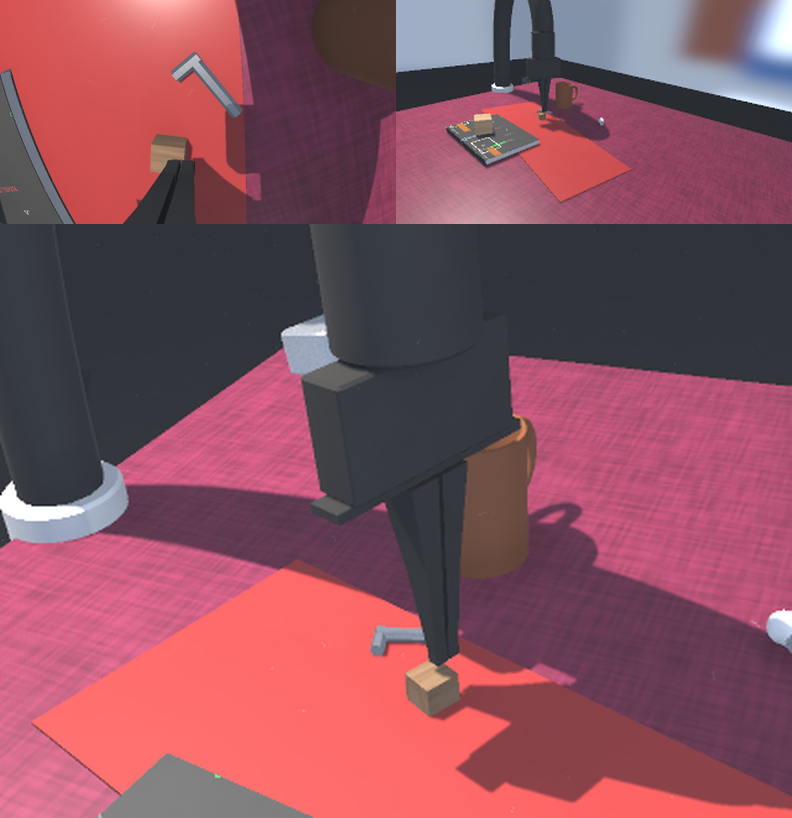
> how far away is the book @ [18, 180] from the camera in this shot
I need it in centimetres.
That's 18.3 centimetres.
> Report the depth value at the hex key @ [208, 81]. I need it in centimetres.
About 16.1 centimetres.
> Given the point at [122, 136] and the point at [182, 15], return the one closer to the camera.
It's the point at [182, 15].
